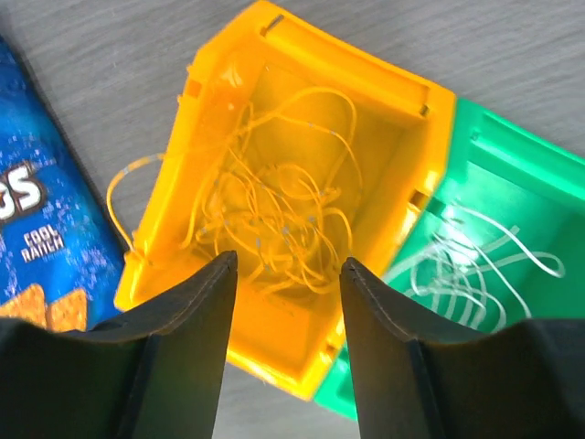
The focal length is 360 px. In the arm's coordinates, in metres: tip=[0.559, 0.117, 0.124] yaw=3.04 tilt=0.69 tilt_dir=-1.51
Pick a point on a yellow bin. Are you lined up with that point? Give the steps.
Yellow bin: at (305, 157)
Spot straight below the gripper: (308, 217)
Offset right in the picture ≈ -0.002 m
Offset up in the picture ≈ 0.040 m
Picture right, in the arm's axes = (cos(yaw), sin(yaw)) = (cos(3.04), sin(3.04)) = (-0.995, 0.101)
Picture up, in the arm's axes = (-sin(yaw), cos(yaw)) = (-0.101, -0.995)
Move = offset right × picture right + offset up × picture up = -0.002 × (-0.995, 0.101) + 0.040 × (-0.101, -0.995) = (-0.002, -0.040) m
New position = tip + move = (0.559, 0.117) + (-0.002, -0.040) = (0.557, 0.077) m
Distance to move = √((-0.002)² + (-0.040)²) = 0.040 m
Lined up (within 0.02 m)? 0.040 ≥ 0.02, so no
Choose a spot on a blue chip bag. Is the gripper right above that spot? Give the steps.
Blue chip bag: at (61, 262)
Spot straight below the gripper: (308, 217)
Offset right in the picture ≈ -0.172 m
Offset up in the picture ≈ -0.034 m
Picture right, in the arm's axes = (cos(yaw), sin(yaw)) = (cos(3.04), sin(3.04)) = (-0.995, 0.101)
Picture up, in the arm's axes = (-sin(yaw), cos(yaw)) = (-0.101, -0.995)
Move = offset right × picture right + offset up × picture up = -0.172 × (-0.995, 0.101) + (-0.034) × (-0.101, -0.995) = (0.175, 0.016) m
New position = tip + move = (0.559, 0.117) + (0.175, 0.016) = (0.734, 0.133) m
Distance to move = √(0.175² + 0.016²) = 0.176 m
Lined up (within 0.02 m)? 0.176 ≥ 0.02, so no
